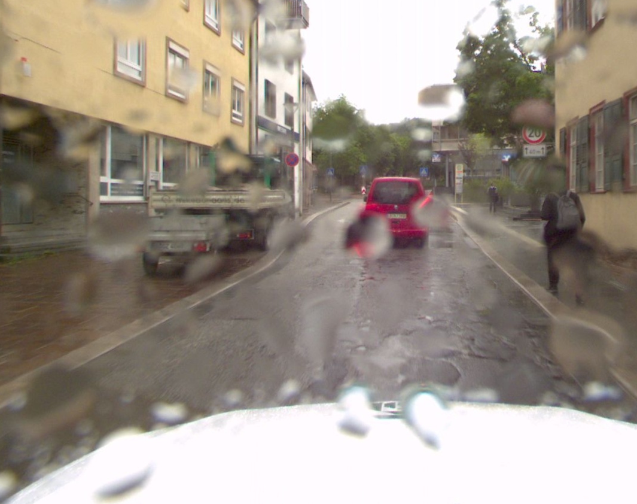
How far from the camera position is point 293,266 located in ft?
37.6

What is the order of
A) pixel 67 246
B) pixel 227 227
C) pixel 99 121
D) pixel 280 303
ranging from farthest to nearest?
pixel 99 121 > pixel 67 246 > pixel 227 227 > pixel 280 303

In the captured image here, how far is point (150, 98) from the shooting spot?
18232mm

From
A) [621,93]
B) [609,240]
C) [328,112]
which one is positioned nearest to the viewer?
[621,93]

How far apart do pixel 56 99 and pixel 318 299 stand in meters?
9.44

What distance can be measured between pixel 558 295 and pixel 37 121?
44.7ft

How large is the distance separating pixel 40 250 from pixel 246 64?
16.0 m

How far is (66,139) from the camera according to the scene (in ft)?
50.9

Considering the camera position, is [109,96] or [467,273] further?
[109,96]

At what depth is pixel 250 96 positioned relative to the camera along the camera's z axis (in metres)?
27.6

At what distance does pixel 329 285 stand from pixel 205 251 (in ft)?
8.45

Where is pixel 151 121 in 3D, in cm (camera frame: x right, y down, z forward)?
(-507, -407, 1837)

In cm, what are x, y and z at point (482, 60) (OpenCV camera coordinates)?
(631, -722, 2086)

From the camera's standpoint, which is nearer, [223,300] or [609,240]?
[223,300]

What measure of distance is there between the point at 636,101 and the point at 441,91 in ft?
225

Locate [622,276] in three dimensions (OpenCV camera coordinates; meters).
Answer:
(4.87, 0.39, 8.83)

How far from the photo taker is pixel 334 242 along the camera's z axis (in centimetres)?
1590

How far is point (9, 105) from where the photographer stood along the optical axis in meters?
13.7

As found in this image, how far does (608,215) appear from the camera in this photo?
31.5 ft

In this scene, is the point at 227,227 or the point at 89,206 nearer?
the point at 227,227

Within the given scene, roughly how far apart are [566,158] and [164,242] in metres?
8.83

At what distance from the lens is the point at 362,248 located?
14.6 metres

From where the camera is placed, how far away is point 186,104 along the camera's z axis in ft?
68.2
